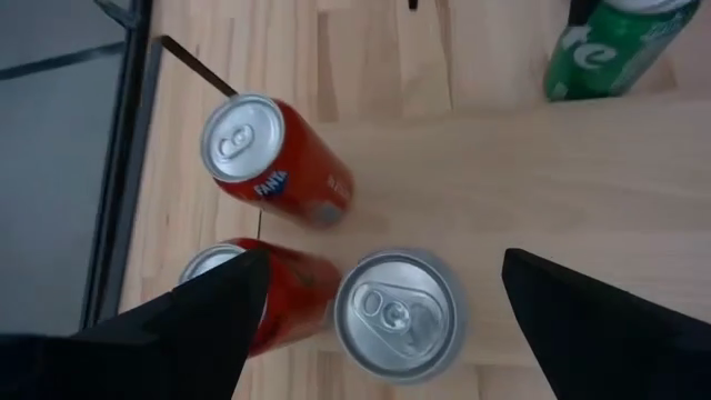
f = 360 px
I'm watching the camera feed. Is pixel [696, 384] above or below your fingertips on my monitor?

Below

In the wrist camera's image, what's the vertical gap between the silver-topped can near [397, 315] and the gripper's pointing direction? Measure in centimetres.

Down 3.7cm

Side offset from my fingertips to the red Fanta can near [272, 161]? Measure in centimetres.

Left 5.4cm

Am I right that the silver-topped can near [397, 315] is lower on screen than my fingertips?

Yes

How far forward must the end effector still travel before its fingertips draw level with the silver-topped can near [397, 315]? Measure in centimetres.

Approx. 2.6cm

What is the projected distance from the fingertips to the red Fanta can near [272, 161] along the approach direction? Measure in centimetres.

Approx. 8.3cm

